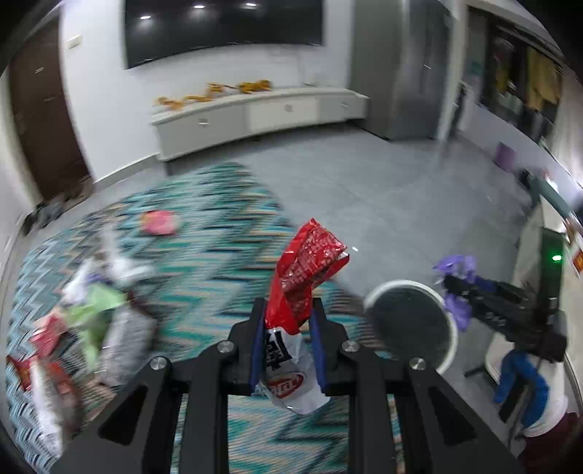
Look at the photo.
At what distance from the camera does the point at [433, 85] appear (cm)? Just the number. 148
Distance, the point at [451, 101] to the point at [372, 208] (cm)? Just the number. 225
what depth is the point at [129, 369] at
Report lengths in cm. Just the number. 15
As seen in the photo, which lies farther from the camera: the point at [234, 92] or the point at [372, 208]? point at [234, 92]
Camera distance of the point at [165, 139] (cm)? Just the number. 113
